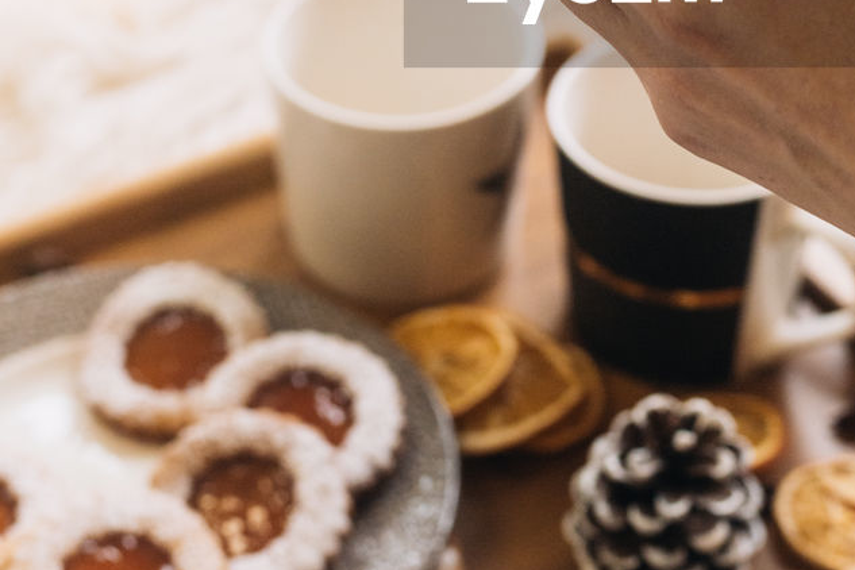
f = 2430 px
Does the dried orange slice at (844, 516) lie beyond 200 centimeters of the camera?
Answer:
no
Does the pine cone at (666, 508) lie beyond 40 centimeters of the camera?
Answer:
yes
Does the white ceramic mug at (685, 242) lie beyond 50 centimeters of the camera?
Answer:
yes
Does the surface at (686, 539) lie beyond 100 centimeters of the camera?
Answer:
no
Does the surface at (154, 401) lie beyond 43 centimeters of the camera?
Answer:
yes
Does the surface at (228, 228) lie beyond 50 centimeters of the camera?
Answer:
yes
